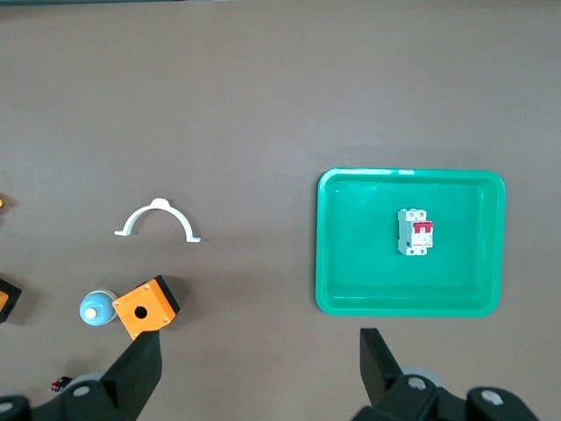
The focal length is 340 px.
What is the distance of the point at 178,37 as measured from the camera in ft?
1.98

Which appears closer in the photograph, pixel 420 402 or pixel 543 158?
pixel 420 402

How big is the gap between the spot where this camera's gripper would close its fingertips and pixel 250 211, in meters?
0.47

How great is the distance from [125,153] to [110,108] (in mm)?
86

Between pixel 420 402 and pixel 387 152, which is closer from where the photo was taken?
pixel 420 402

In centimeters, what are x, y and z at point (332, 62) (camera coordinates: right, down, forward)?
(9.0, -26.8, 60.7)

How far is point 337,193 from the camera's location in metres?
0.62

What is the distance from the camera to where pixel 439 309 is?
611 millimetres

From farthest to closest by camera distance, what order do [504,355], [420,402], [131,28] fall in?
[504,355]
[131,28]
[420,402]

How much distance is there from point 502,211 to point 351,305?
0.32 meters

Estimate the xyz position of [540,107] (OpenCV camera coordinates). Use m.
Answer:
(0.472, -0.191, 0.614)

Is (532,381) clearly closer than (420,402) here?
No

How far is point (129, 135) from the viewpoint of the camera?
24.16 inches

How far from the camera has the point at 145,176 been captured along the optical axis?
2.029ft

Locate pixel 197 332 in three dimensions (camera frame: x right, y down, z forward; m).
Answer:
(-0.160, 0.228, 0.636)

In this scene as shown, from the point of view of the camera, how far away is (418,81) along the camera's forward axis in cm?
61.0

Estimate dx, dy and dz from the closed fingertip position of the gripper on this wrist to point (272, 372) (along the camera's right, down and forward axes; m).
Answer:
(-0.009, 0.245, 0.478)

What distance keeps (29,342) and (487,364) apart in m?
0.87

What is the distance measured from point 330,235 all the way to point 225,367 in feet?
1.05

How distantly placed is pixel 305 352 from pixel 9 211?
61.0 cm

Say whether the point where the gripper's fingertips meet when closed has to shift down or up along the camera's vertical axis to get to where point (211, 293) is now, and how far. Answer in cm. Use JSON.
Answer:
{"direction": "down", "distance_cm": 9.2}

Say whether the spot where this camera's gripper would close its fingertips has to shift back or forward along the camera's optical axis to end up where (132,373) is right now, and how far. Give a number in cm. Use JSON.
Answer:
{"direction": "back", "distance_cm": 4.2}

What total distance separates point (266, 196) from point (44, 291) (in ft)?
1.49

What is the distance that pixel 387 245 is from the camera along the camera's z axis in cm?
62.8

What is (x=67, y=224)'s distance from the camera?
0.62m

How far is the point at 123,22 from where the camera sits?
0.60 m

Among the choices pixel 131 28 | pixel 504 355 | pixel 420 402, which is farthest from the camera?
pixel 504 355
